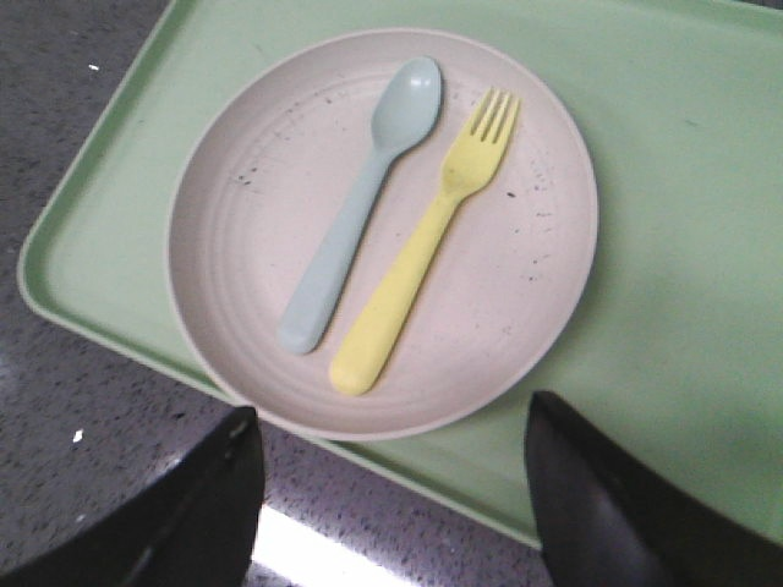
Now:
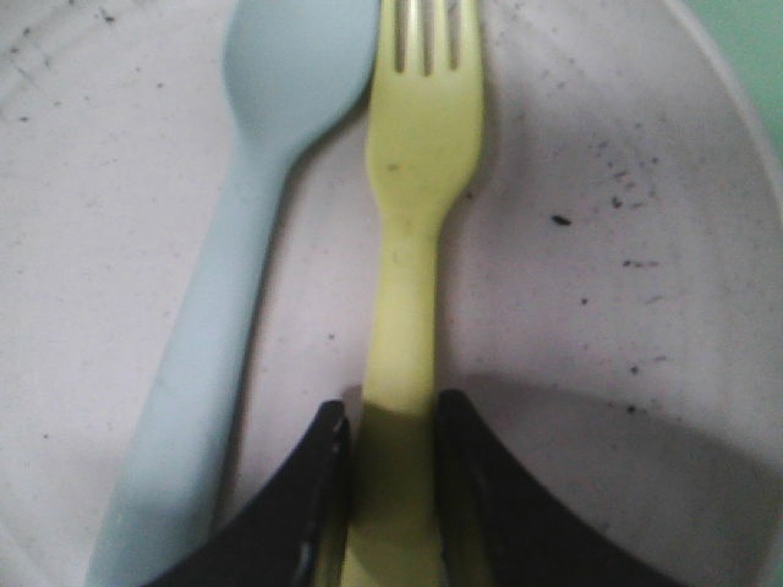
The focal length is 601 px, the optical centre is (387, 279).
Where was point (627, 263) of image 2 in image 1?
[538, 214]
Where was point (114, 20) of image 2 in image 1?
[331, 102]
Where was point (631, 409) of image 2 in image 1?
[531, 278]
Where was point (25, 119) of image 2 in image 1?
[288, 138]
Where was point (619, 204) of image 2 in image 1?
[537, 189]
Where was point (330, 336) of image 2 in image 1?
[398, 234]
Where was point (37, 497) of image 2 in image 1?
[266, 287]
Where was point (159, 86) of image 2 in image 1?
[343, 129]
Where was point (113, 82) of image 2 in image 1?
[325, 127]
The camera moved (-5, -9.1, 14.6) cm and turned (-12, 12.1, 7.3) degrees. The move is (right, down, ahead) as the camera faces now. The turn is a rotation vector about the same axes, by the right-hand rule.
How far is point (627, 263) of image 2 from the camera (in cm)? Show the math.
Same point in image 1: (538, 214)
Lens distortion: small
Without the rotation = (538, 214) rotated by (12, -12.1, -7.3) degrees = (394, 74)
Parallax in x = 394 - 627 = -233 px
Pixels from centre = 394 - 387 = 7 px
Depth = (focal length * move right - pixels from centre * move ahead) / parallax = (601 * (-5) - 7 * 14.6) / (-233) = (-3005 - 102.2) / (-233) = -3107.2 / (-233) = 13.3 cm
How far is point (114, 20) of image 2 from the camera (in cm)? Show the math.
Same point in image 1: (331, 102)
Lens distortion: small
Without the rotation = (331, 102) rotated by (12, -12.1, -7.3) degrees = (152, -41)
Parallax in y = -41 - 20 = -61 px
Pixels from centre = -41 - 279 = -320 px
Depth = (focal length * move down - pixels from centre * move ahead) / parallax = (601 * (-9.1) - (-320) * 14.6) / (-61) = (-5469.1 - (-4672)) / (-61) = -797.1 / (-61) = 13.1 cm
